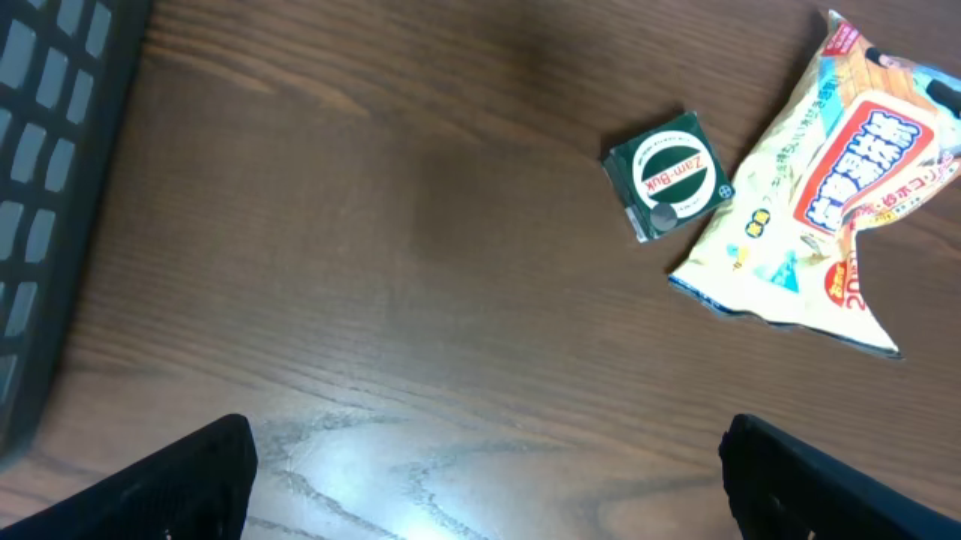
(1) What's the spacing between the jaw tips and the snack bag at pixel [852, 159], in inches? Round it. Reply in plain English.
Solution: Straight-line range from the fingertips to the snack bag at pixel [852, 159]: 12 in.
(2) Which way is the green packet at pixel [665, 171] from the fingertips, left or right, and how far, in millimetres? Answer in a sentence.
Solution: For the fingers to line up with the green packet at pixel [665, 171], the hand should shift 114 mm right.
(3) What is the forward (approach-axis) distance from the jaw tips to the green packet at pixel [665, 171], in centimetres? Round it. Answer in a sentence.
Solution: The approach-axis offset between the TCP and the green packet at pixel [665, 171] is 23 cm.
